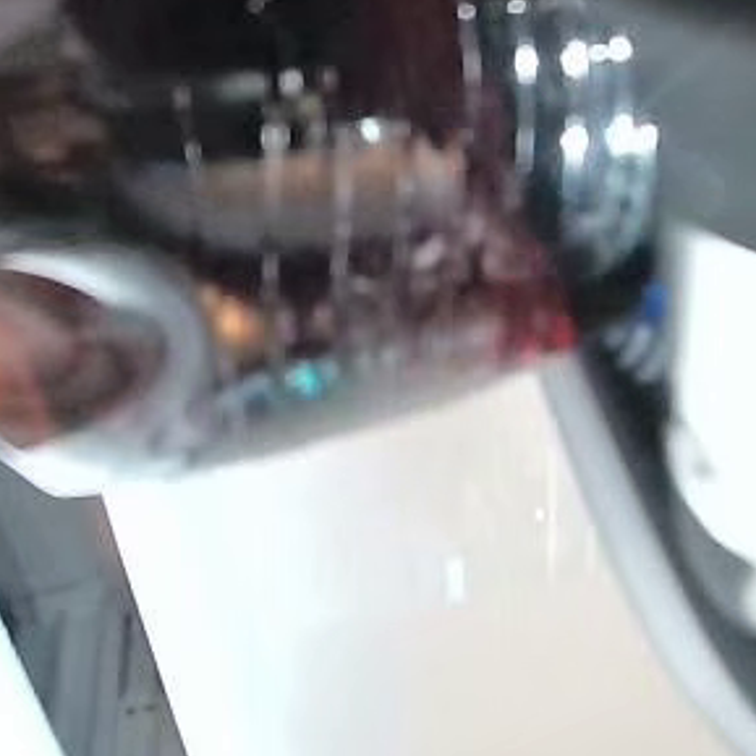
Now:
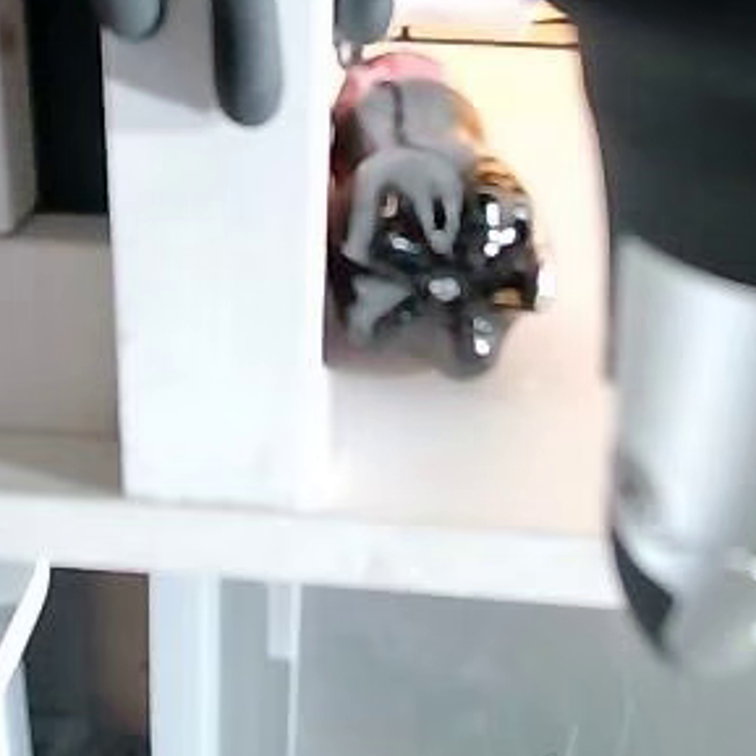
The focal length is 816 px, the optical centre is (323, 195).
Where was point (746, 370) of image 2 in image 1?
on the gripper
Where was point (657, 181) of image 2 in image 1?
on the gripper
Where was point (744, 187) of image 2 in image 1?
on the gripper
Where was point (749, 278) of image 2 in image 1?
on the gripper
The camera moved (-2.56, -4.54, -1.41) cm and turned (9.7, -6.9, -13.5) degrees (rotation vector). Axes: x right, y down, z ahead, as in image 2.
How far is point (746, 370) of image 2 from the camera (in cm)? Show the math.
Same point in image 1: it moves with the camera, so can't triangulate
Depth by eye ≈ 6.6 cm
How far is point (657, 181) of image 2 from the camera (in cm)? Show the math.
Same point in image 1: it moves with the camera, so can't triangulate
Depth by eye ≈ 6.5 cm
